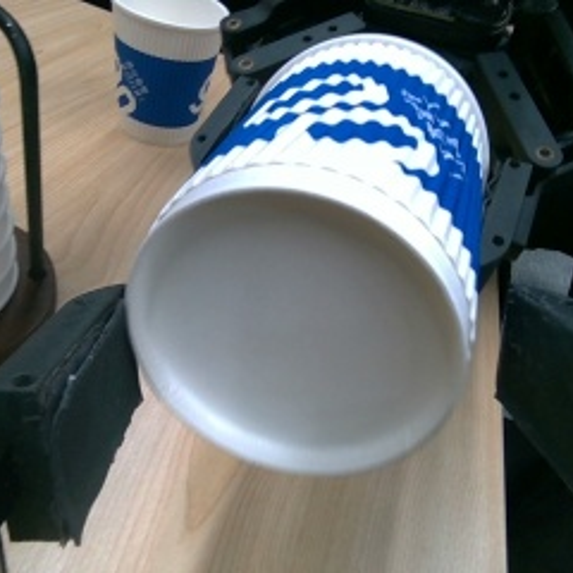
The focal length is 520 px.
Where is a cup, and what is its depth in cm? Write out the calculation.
Location: (165, 29)
Opposite edges: (120, 72), (211, 72)
Size in pixels = 211 - 120 = 91 px
Actual size ≈ 6.2 cm
Depth = focal length × actual size / size in pixels = 520 × 6.2 / 91 = 35.4 cm
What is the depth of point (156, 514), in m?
0.198
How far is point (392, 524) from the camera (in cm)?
21.7
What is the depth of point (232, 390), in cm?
8.3
